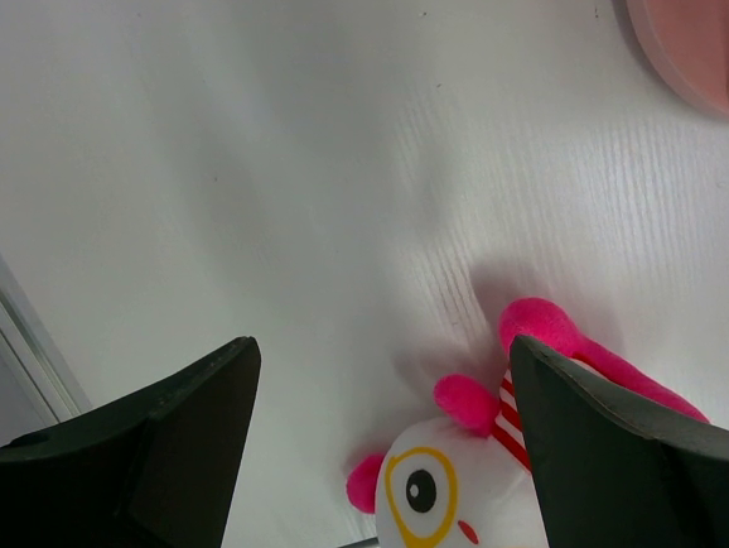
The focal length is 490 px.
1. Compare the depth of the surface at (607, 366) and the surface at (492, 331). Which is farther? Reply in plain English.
The surface at (492, 331) is further.
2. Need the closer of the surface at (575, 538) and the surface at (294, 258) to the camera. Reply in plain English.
That's the surface at (575, 538).
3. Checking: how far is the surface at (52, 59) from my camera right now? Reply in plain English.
The surface at (52, 59) sits about 25.3 centimetres away.
